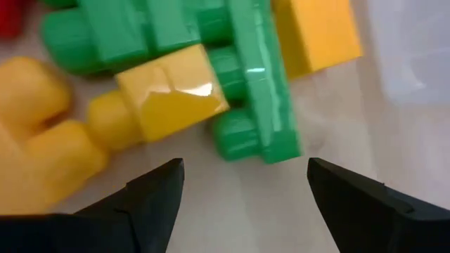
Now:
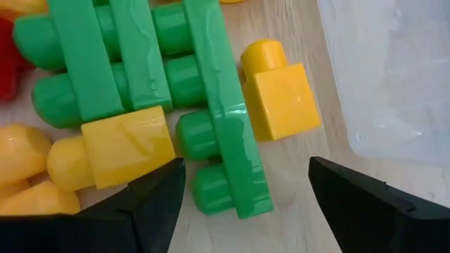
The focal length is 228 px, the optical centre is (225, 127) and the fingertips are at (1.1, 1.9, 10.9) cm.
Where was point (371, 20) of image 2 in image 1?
out of view
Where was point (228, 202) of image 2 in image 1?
[252, 146]
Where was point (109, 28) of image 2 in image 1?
out of view
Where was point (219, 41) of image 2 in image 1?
out of view
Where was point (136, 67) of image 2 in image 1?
[162, 0]
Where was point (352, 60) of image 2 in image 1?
out of view
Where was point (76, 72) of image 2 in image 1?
[93, 6]
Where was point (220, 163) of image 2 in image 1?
[246, 106]
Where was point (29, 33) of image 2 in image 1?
out of view
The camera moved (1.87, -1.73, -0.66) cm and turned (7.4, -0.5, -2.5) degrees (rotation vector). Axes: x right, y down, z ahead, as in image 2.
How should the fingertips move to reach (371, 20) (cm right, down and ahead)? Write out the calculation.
Same point in image 1: out of view, so can't triangulate
Depth ≈ 18.4 cm
Right of the camera = (x - centre x) × depth / focal length = (371 - 225) × 18.4 / 228 = 11.8 cm
Down from the camera = (y - centre y) × depth / focal length = (20 - 127) × 18.4 / 228 = -8.6 cm
From the fingertips = (right, down, depth) - fingertips = (11.8, -8.6, 18.4) - (1.1, 1.9, 10.9) = (10.7, -10.5, 7.5) cm
Would the fingertips close on that exact spot? no
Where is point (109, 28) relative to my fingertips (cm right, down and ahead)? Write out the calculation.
Same point in image 1: out of view, so can't triangulate
Depth ≈ 11.5 cm
Right of the camera = (x - centre x) × depth / focal length = (109 - 225) × 11.5 / 228 = -5.9 cm
Down from the camera = (y - centre y) × depth / focal length = (28 - 127) × 11.5 / 228 = -5.0 cm
From the fingertips = (right, down, depth) - fingertips = (-5.9, -5.0, 11.5) - (1.1, 1.9, 10.9) = (-7.0, -6.9, 0.6) cm
Would the fingertips close on that exact spot? no
